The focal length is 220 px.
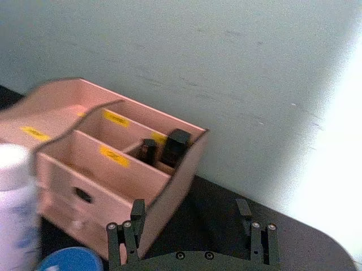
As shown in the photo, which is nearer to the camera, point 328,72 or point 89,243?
point 89,243

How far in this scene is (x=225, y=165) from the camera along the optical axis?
47.6 centimetres

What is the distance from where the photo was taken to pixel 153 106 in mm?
489

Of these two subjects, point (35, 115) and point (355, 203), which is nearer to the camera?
point (35, 115)

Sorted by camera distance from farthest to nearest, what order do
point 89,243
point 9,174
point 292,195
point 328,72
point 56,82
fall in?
point 292,195
point 56,82
point 328,72
point 89,243
point 9,174

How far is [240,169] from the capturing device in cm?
46.6

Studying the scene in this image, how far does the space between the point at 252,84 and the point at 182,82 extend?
134mm

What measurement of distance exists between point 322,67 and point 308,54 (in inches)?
1.21

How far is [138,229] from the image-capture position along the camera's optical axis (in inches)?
5.40

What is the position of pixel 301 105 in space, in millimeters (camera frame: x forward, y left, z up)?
(383, -211, 53)

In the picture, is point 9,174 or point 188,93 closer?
point 9,174

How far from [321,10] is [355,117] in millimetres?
179

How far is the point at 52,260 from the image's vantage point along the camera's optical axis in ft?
0.667

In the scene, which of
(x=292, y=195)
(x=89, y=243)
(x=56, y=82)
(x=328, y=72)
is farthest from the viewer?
(x=292, y=195)

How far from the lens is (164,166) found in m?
0.302

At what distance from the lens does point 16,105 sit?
1.123 ft

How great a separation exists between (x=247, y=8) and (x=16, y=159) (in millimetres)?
381

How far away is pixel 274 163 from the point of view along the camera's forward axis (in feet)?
1.428

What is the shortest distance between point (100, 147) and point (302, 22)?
14.18 inches

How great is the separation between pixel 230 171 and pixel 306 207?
0.538 feet

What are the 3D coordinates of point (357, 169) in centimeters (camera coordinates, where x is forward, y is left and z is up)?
(38.8, -31.3, -5.9)

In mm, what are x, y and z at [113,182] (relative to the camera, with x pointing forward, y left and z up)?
(320, 95, -68)

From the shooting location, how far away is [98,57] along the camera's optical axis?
0.498 metres
